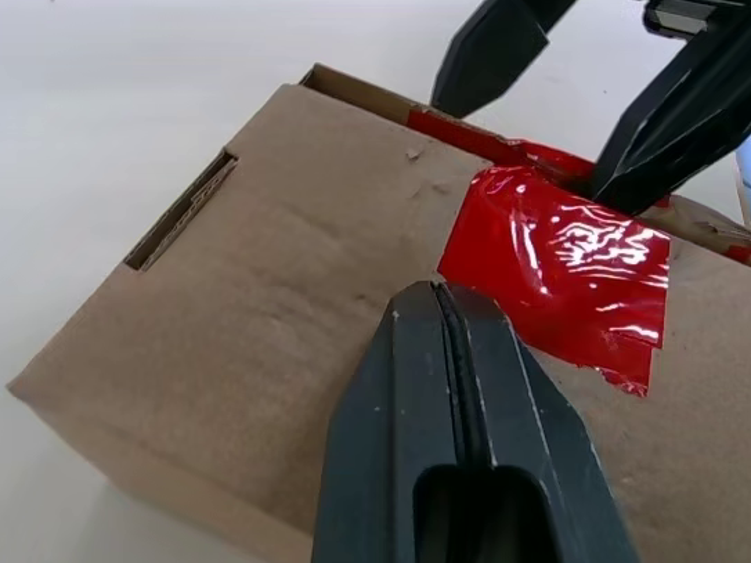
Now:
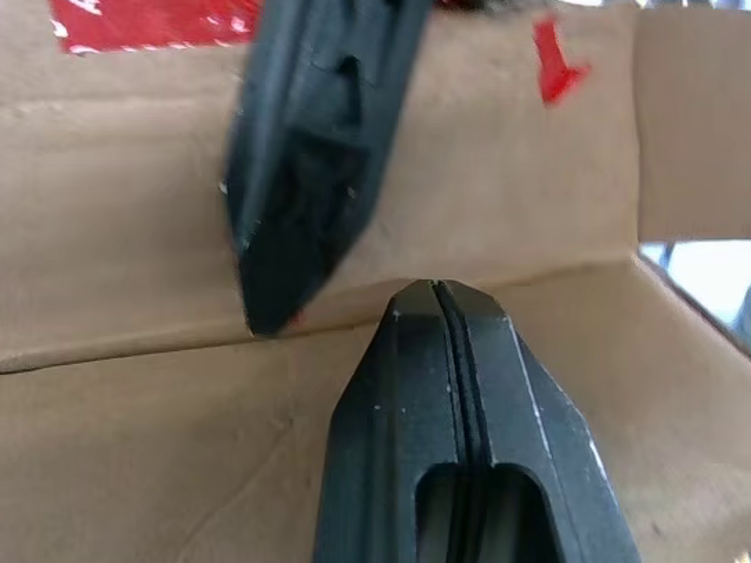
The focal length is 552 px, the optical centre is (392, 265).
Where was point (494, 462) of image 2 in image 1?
on the gripper
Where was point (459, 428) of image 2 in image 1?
on the gripper
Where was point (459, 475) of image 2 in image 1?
on the gripper
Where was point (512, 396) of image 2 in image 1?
on the gripper
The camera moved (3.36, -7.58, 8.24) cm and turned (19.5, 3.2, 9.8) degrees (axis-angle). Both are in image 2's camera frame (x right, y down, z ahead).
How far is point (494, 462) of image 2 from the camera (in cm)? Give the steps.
Same point in image 1: it moves with the camera, so can't triangulate
Estimated depth ≈ 5.8 cm
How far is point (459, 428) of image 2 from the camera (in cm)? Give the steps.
Same point in image 1: it moves with the camera, so can't triangulate
Estimated depth ≈ 6.2 cm
